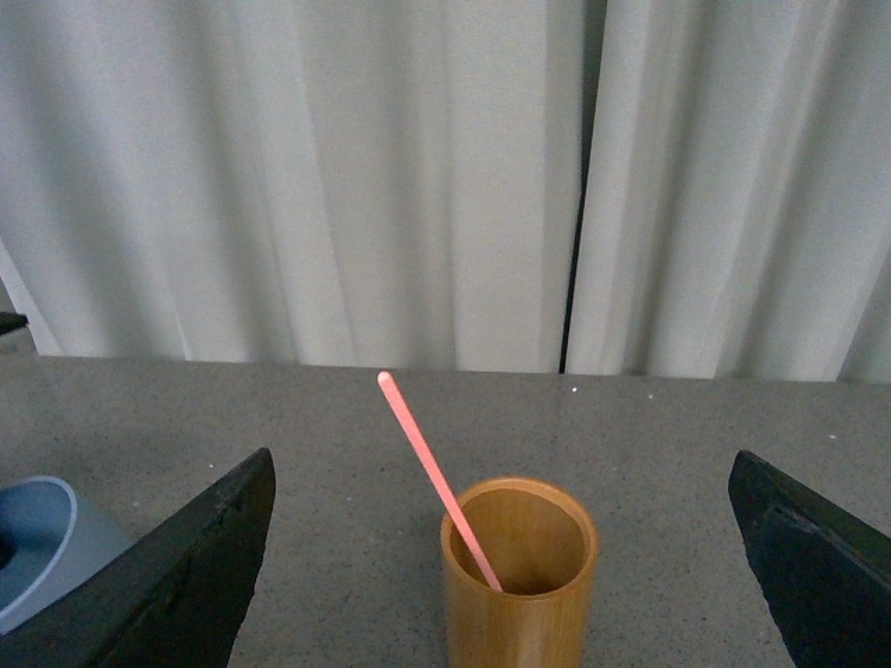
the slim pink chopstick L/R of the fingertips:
Left.
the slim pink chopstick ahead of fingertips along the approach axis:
13.5 centimetres.
